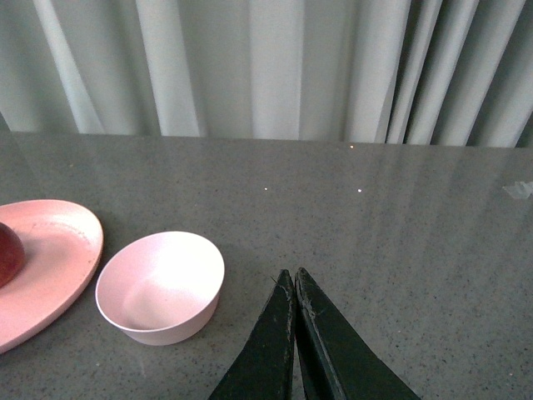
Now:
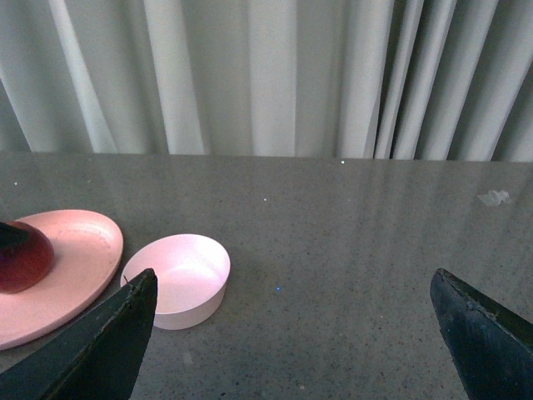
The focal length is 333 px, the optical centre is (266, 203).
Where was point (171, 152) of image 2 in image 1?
[163, 134]
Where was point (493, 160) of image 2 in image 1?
[518, 146]
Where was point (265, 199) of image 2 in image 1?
[266, 188]
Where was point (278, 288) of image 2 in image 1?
hidden
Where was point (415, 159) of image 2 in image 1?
[432, 144]
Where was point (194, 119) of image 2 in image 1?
[188, 97]
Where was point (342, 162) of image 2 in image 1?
[351, 146]
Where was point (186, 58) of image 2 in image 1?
[178, 27]
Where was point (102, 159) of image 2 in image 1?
[87, 141]
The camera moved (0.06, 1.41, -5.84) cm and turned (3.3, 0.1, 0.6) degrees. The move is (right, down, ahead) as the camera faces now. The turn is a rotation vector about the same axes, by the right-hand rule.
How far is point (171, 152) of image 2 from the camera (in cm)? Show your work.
In image 1: (163, 134)
Lens distortion: small
Corrected for the turn = (163, 134) rotated by (-3.3, -0.1, -0.6) degrees = (163, 155)
Parallax in x = 163 − 171 = -8 px, too small to triangulate
Depth ≈ 73.8 cm
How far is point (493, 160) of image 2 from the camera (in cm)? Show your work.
In image 1: (518, 146)
Lens distortion: small
Corrected for the turn = (518, 146) rotated by (-3.3, -0.1, -0.6) degrees = (514, 163)
Parallax in x = 514 − 493 = 21 px
Pixels from centre = 514 − 266 = 248 px
Depth = (focal length × move right − pixels from centre × move ahead) ÷ parallax = (333 × 0.06 − 248 × (-5.84)) ÷ 21 = (19.98 − (-1448.32)) ÷ 21 = 1468.3 ÷ 21 = 69.9 cm
